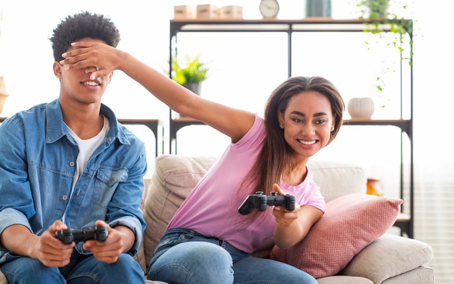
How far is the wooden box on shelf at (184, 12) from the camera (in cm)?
292.8
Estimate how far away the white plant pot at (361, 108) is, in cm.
294.3
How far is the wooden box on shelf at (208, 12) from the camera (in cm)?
294.5
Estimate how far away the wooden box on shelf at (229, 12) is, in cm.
293.9
